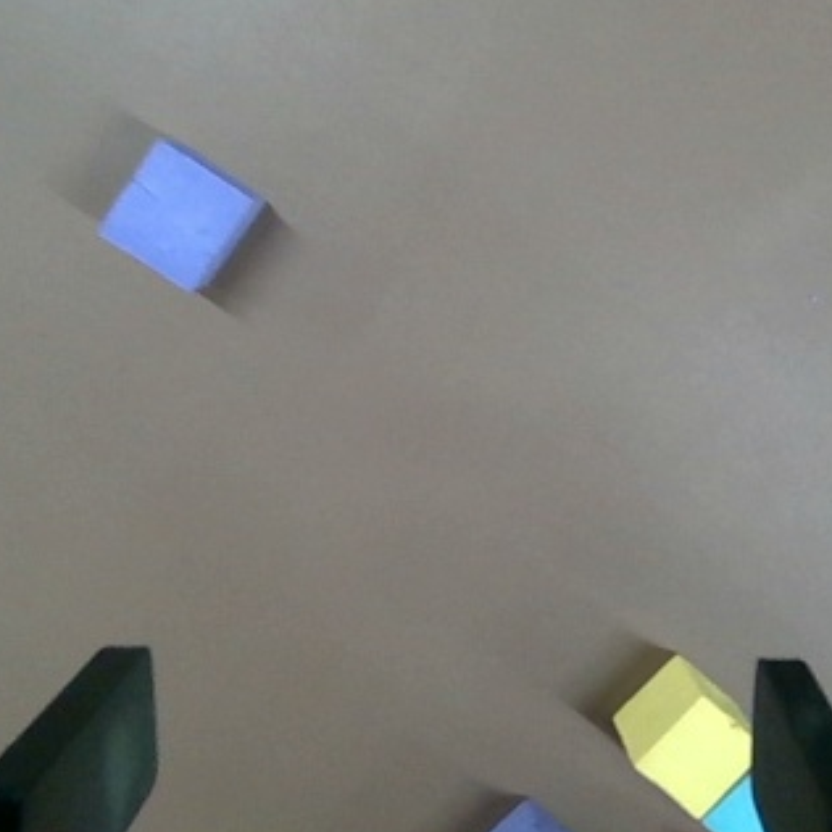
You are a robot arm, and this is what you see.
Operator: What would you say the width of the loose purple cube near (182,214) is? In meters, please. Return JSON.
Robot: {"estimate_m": 0.068}
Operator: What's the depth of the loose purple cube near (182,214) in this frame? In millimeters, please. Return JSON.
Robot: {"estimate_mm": 549}
